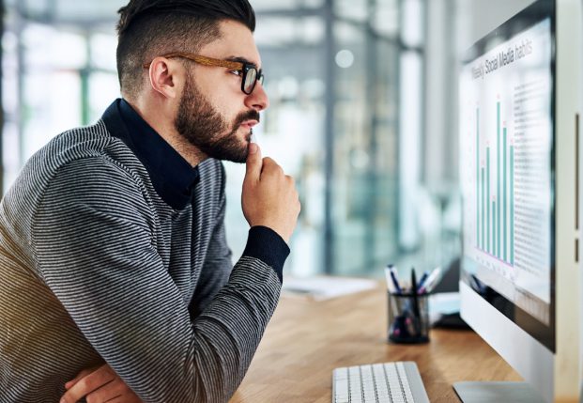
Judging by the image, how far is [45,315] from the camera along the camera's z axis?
1.17m

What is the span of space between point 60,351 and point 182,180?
338 millimetres

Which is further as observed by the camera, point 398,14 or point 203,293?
point 398,14

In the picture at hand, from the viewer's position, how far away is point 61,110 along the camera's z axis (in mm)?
5477

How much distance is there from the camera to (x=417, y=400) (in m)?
1.18

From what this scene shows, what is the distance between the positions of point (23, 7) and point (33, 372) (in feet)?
15.6

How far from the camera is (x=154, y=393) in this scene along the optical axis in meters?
1.05

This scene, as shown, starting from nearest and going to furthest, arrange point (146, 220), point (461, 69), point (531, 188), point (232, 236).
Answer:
point (531, 188) < point (146, 220) < point (461, 69) < point (232, 236)

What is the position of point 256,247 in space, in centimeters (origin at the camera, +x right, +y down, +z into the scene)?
(-6, 7, 121)

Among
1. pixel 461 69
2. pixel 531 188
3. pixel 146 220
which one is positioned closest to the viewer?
pixel 531 188

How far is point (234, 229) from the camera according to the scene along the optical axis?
5324mm

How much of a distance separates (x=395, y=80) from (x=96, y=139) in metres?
5.11

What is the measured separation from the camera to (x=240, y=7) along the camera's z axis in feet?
4.50

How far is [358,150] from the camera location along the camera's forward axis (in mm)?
5629

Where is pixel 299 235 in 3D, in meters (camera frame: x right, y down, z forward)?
(0.06, 0.25, 5.59)

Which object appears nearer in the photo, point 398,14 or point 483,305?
point 483,305

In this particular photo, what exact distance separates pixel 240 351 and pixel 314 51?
4.50m

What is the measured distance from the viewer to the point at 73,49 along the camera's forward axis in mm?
5547

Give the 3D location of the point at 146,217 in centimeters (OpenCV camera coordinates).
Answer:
(-23, 2, 119)

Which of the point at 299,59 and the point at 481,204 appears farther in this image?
the point at 299,59

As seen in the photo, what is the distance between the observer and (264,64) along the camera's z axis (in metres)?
5.30

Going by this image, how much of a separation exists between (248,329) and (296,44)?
446 centimetres

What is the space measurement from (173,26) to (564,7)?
0.70 meters
